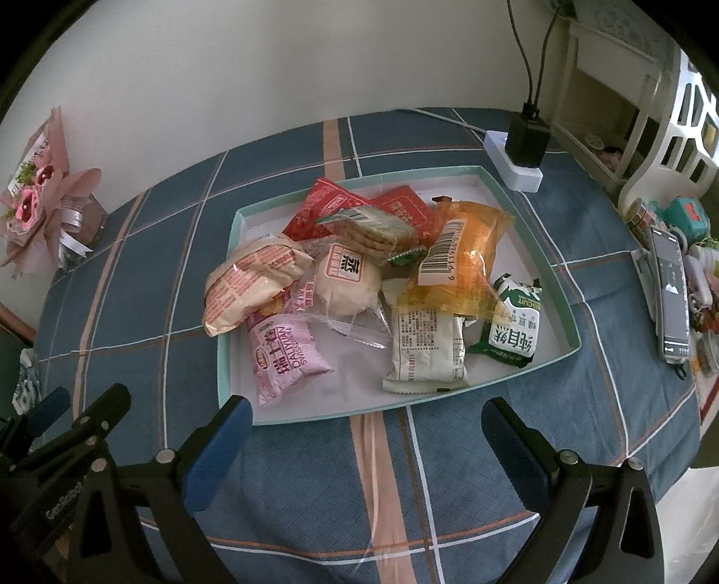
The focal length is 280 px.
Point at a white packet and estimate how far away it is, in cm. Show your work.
Pixel: (428, 343)
Edge pixels: (392, 335), (462, 335)
Apparent size = 462 − 392 = 70 px
Real size ≈ 5.2 cm
Depth = focal length × real size / apparent size = 280 × 5.2 / 70 = 20.8 cm
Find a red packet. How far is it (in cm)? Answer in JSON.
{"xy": [328, 197], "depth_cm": 25.7}
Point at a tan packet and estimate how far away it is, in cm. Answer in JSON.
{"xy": [265, 264], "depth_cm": 18.5}
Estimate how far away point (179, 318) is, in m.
0.264
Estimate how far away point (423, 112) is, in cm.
39.8
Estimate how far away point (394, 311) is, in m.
0.204
